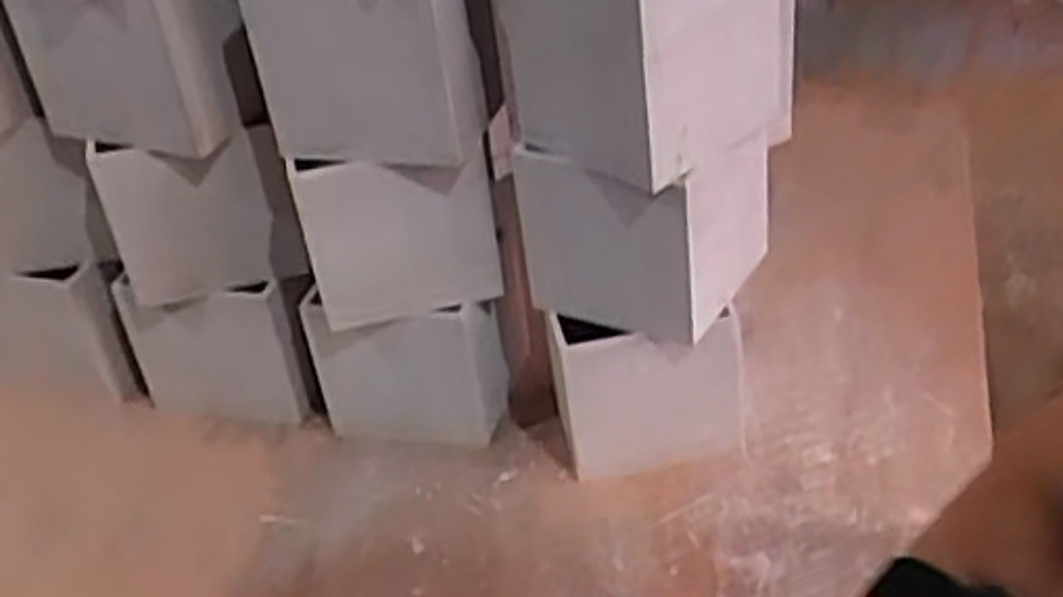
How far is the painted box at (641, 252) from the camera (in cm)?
71.9
